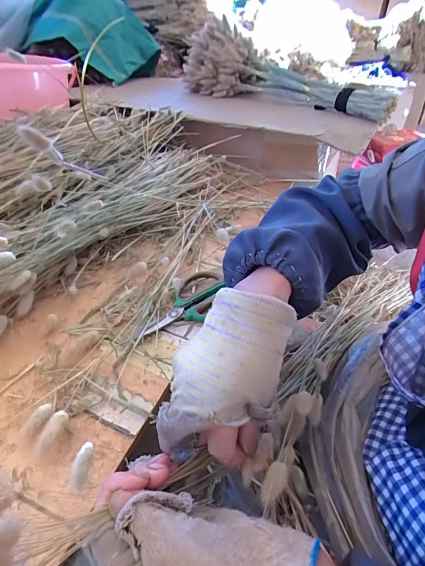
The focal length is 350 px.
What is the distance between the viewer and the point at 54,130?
647 mm

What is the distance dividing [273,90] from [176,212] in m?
0.626

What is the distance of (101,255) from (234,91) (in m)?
0.787

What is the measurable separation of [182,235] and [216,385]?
35.1 centimetres

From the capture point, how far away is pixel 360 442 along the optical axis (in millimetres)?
313

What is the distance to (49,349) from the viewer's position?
37.7 centimetres

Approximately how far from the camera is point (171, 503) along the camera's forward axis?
21.4cm

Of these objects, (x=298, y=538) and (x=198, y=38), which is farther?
(x=198, y=38)

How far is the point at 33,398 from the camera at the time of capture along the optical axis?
32.9 centimetres

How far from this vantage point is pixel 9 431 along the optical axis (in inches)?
11.99

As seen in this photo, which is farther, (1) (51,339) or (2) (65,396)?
(1) (51,339)

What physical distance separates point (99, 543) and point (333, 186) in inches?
14.53

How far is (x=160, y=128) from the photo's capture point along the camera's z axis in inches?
30.61

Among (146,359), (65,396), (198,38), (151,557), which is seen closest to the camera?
(151,557)

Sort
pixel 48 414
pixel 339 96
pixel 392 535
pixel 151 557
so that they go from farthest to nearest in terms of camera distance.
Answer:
pixel 339 96 > pixel 48 414 > pixel 392 535 > pixel 151 557

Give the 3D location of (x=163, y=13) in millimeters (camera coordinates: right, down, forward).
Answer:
(-233, -1286, 1682)

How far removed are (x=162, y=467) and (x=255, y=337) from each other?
109 millimetres

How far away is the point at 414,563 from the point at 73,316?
382 mm

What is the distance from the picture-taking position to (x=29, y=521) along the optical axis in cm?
25.6

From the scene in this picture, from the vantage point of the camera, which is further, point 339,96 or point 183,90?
point 183,90

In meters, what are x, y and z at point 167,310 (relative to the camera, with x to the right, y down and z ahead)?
(-0.054, 0.033, 0.428)

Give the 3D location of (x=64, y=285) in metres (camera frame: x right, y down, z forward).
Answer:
(-0.191, 0.004, 0.453)

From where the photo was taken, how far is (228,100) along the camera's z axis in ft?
3.408
